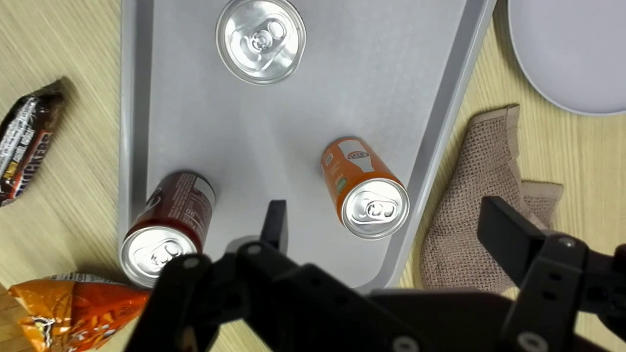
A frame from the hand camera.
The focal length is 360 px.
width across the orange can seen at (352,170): 5.4 cm
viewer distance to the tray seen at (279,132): 34.7 cm
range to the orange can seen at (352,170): 28.3 cm
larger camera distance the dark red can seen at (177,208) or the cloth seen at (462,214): the cloth
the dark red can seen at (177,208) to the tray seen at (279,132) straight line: 12.0 cm
